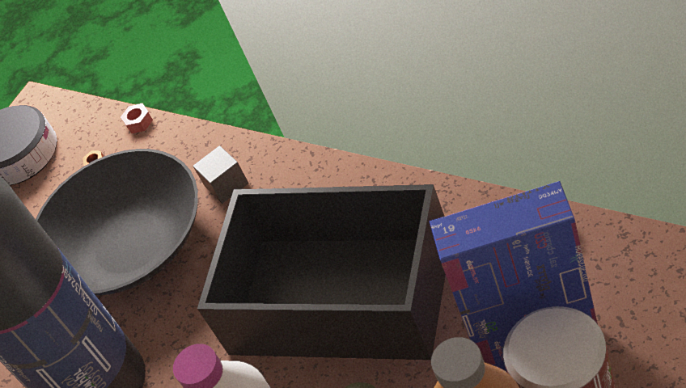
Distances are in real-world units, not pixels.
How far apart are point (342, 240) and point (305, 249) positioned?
0.034 meters

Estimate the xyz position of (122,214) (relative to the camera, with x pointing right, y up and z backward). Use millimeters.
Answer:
(-208, -19, -1116)

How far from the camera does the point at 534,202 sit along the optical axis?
77.1cm

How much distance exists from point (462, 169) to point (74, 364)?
0.812 metres

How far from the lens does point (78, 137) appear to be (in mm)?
1210

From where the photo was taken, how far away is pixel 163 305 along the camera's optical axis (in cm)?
103.8

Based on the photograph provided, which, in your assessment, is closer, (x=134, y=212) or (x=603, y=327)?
(x=603, y=327)

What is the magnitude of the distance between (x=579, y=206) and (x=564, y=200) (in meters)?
0.220

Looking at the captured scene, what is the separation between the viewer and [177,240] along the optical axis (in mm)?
1069

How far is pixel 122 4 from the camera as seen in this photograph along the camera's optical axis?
281.7 cm

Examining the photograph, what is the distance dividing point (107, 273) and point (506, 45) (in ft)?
1.814

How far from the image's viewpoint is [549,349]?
762 millimetres

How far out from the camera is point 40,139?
1.177 meters

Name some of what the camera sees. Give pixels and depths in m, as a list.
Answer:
- nut (137, 118): 1.202 m
- bowl (122, 217): 1.114 m

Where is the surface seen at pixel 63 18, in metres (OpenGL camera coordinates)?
(-0.673, 0.424, -2.848)

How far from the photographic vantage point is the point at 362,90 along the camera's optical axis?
5.174 ft

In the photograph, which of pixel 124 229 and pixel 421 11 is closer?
pixel 124 229

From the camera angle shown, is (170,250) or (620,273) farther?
(170,250)
